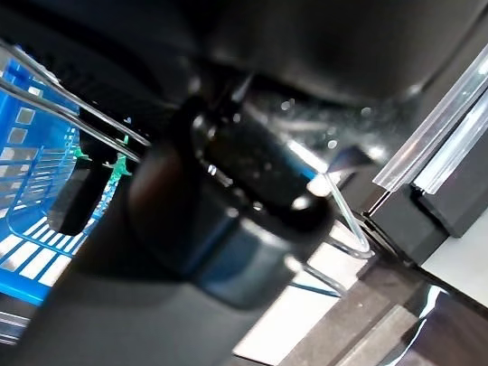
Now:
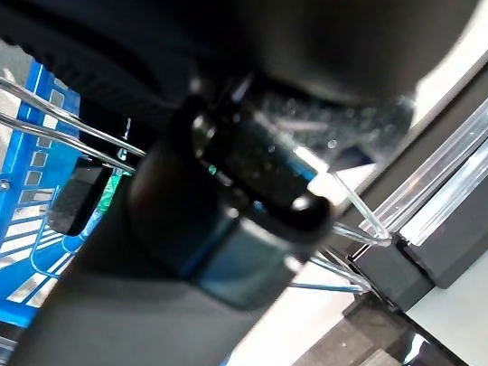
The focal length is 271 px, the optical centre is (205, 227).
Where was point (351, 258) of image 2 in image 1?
[367, 214]
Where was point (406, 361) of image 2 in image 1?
[422, 316]
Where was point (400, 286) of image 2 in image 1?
[415, 238]
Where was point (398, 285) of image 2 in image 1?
[413, 237]
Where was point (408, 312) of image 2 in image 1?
[423, 265]
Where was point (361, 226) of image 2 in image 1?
[374, 181]
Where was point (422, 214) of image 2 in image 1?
[435, 162]
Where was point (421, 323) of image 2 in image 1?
[437, 273]
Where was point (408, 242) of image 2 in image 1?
[423, 192]
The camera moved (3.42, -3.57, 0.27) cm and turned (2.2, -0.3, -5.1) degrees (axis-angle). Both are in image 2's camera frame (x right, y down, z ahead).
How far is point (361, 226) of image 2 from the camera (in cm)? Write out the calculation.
In image 1: (374, 181)
Lens distortion: small
With the camera's turn undone = (374, 181) rotated by (-2.2, 0.3, 5.1) degrees = (378, 207)
Parallax in y = 207 - 226 = -19 px
Pixels from centre = 207 - 227 = -20 px
Depth = (focal length × move down - pixels from centre × move ahead) / parallax = (271 × (-3.57) - (-20) × 0.27) / (-19) = (-967.47 - (-5.4)) / (-19) = -962.07 / (-19) = 50.6 cm
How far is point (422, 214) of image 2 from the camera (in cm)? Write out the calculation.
In image 1: (435, 162)
Lens distortion: small
With the camera's turn undone = (435, 162) rotated by (-2.2, 0.3, 5.1) degrees = (440, 193)
Parallax in y = 193 - 214 = -21 px
Pixels from centre = 193 - 227 = -34 px
Depth = (focal length × move down - pixels from centre × move ahead) / parallax = (271 × (-3.57) - (-34) × 0.27) / (-21) = (-967.47 - (-9.18)) / (-21) = -958.29 / (-21) = 45.6 cm
